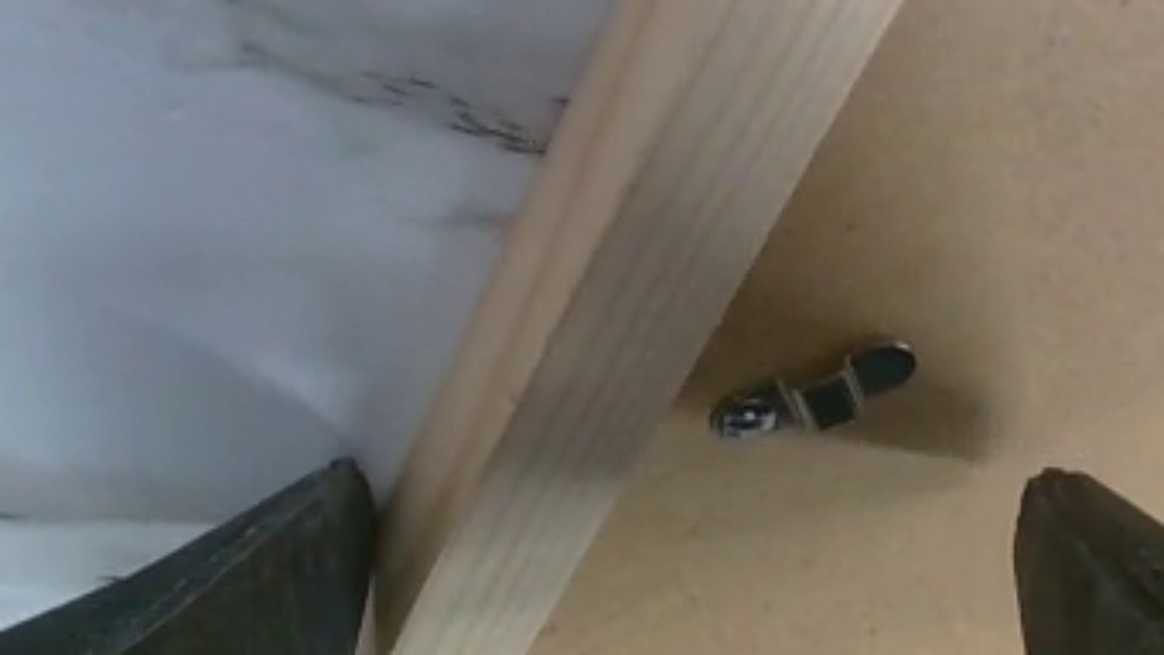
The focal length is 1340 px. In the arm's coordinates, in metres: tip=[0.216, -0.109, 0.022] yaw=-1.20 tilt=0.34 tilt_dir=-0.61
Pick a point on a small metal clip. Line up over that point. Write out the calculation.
Small metal clip: pixel (824, 404)
Spot straight below the gripper: (686, 460)
Offset right in the picture ≈ 0.016 m
Offset up in the picture ≈ 0.006 m
Picture right, in the arm's axes = (cos(yaw), sin(yaw)) = (cos(-1.20), sin(-1.20)) = (0.362, -0.932)
Picture up, in the arm's axes = (-sin(yaw), cos(yaw)) = (0.932, 0.362)
Move = offset right * picture right + offset up * picture up = 0.016 * (0.362, -0.932) + 0.006 * (0.932, 0.362) = (0.011, -0.013) m
Goal = tip + move = (0.216, -0.109) + (0.011, -0.013) = (0.227, -0.122) m
Length of the move = sqrt(0.011^2 + (-0.013)^2) = 0.017 m
Already lined up (within 0.02 m)? 0.017 < 0.02, so yes
